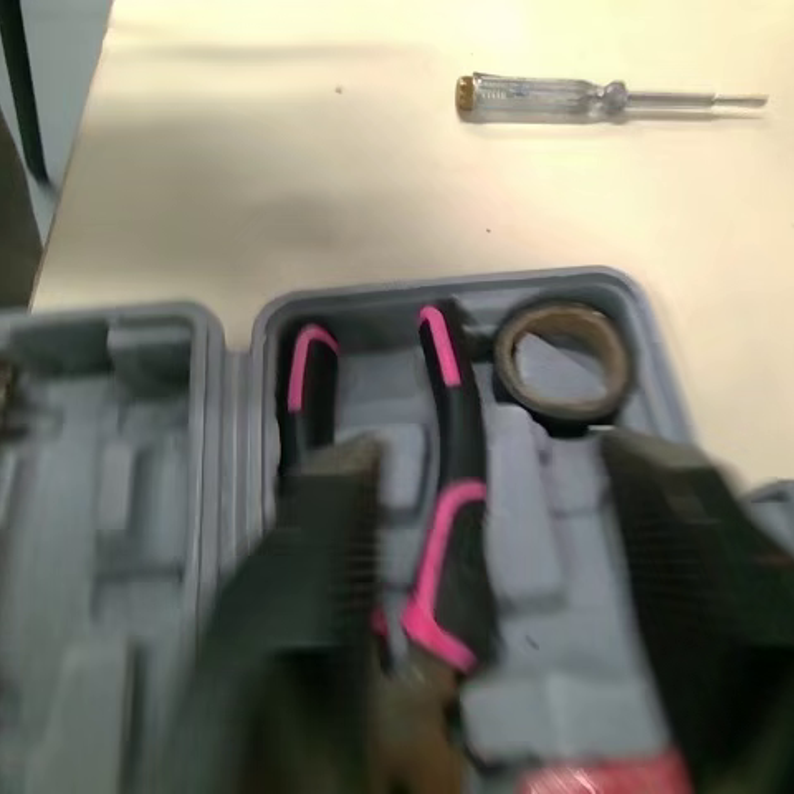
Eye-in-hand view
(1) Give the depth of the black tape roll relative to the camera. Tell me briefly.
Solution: Estimated at 20.2 cm.
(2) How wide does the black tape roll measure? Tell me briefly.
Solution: 4.2 cm
